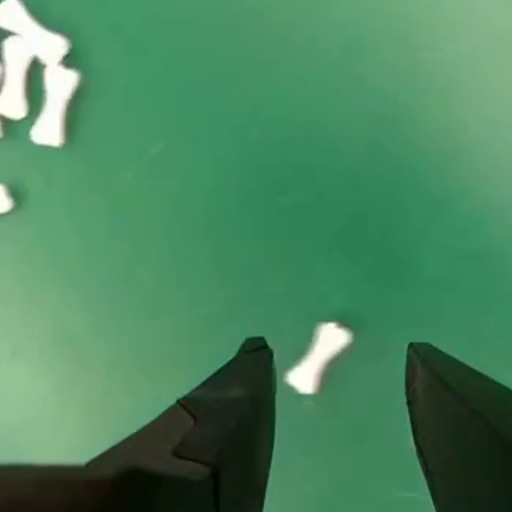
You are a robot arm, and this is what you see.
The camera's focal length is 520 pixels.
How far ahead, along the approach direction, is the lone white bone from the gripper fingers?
64 millimetres

